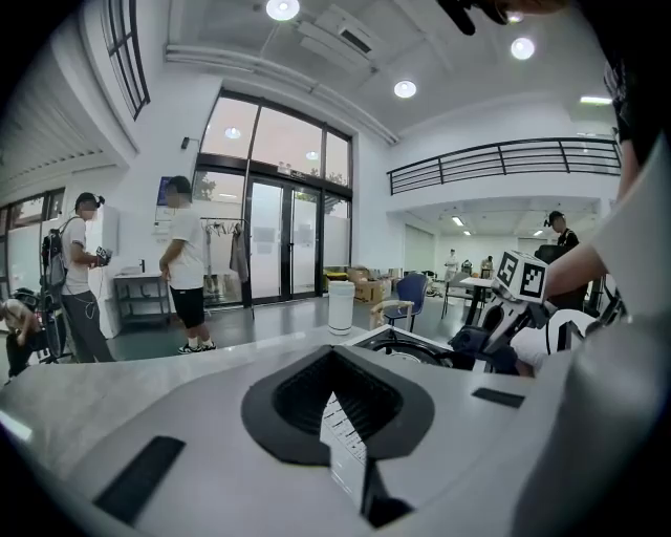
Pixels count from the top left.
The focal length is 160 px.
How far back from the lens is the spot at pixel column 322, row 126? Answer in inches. About 124.7 inches from the camera.
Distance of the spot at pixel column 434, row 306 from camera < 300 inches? Yes.
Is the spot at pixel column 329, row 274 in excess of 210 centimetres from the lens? Yes.
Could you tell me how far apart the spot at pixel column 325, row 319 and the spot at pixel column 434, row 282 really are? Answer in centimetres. They're about 537.1 centimetres apart.
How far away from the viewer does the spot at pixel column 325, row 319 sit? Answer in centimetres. Close to 241.9 centimetres.
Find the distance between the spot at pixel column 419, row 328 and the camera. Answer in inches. 83.9 inches, roughly.
